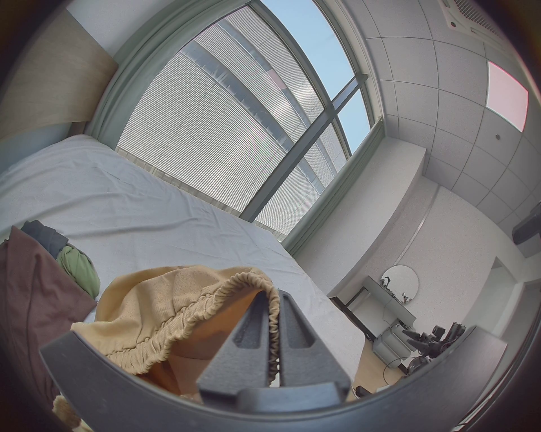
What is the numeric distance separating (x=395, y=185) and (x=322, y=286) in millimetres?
1819

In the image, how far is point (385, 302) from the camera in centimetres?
147.7

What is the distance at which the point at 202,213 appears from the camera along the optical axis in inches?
36.00

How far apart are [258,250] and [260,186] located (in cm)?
77.9

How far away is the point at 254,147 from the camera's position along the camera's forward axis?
1.30 m

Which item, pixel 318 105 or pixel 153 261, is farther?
pixel 318 105

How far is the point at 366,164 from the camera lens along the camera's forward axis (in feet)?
6.83

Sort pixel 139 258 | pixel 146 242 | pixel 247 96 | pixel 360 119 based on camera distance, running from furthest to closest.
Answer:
pixel 360 119
pixel 247 96
pixel 146 242
pixel 139 258

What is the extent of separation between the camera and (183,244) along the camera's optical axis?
535 mm

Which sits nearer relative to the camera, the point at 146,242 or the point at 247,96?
the point at 146,242

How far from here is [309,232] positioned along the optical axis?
6.859ft

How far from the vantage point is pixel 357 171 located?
6.629 ft

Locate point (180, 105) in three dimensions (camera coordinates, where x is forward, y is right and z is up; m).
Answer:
(0.788, -0.647, 0.797)

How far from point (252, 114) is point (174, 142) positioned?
686mm

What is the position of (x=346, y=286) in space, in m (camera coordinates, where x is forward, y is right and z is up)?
(2.215, 1.323, -1.230)

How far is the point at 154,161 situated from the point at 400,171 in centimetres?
301.2

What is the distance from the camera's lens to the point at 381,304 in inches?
68.79

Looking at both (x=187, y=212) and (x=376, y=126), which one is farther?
(x=376, y=126)

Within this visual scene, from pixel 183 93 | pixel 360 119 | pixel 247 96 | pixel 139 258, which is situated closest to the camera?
pixel 139 258

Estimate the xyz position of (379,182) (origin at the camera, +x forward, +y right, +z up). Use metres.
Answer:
(1.878, 1.679, 0.521)

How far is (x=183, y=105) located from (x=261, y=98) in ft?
2.17

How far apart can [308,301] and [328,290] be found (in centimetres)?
120.2

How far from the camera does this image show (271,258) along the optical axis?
41.69 inches
